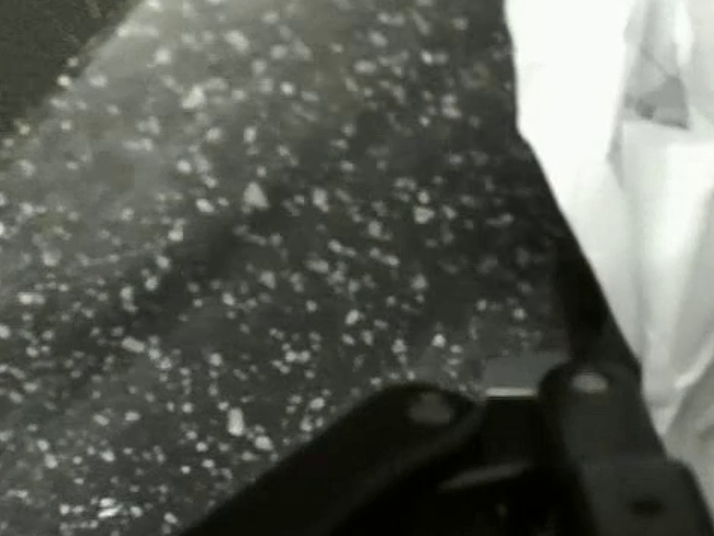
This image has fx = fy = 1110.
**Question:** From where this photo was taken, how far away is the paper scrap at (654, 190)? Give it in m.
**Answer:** approx. 0.136 meters

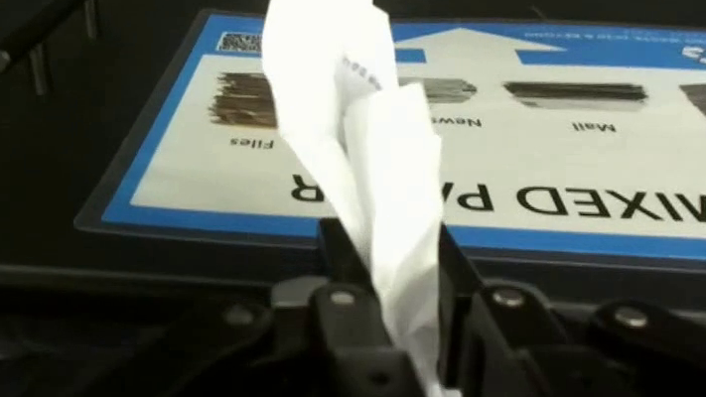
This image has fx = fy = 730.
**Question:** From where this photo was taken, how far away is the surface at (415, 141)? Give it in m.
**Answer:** approx. 0.148 meters

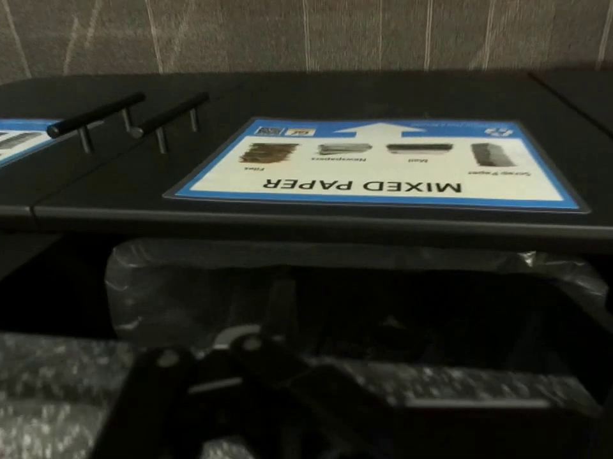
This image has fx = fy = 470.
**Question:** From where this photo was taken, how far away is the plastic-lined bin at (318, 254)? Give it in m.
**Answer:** approx. 0.331 meters

